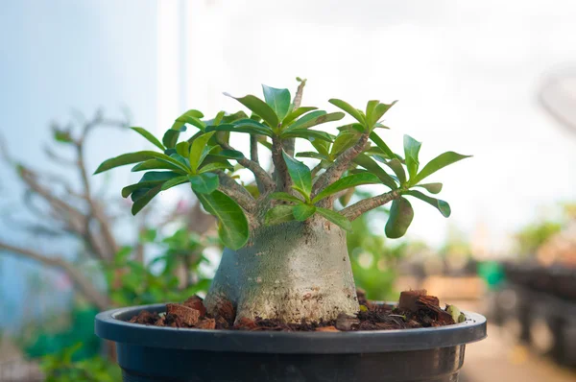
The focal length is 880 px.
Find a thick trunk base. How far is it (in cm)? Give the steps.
Location: (287, 274)
Edges: (212, 283), (350, 268)
Apparent size = √((350 − 212)² + (283 − 268)²) = 139 px
Real size ≈ 10.0 cm
Distance = focal length × real size ÷ apparent size = 880 × 10.0 ÷ 139 = 63.3 cm
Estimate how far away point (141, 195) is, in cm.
63.2
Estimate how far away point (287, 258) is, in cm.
62.8
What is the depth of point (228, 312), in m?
0.64
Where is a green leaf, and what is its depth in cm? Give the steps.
Location: (135, 159)
Edges: (98, 166), (184, 166)
Apparent size = 184 − 98 = 86 px
Real size ≈ 6.4 cm
Distance = focal length × real size ÷ apparent size = 880 × 6.4 ÷ 86 = 65.5 cm
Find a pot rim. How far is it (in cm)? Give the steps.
Location: (284, 341)
Edges: (94, 329), (483, 338)
Apparent size = √((483 − 94)² + (338 − 329)²) = 389 px
Real size ≈ 24.2 cm
Distance = focal length × real size ÷ apparent size = 880 × 24.2 ÷ 389 = 54.7 cm
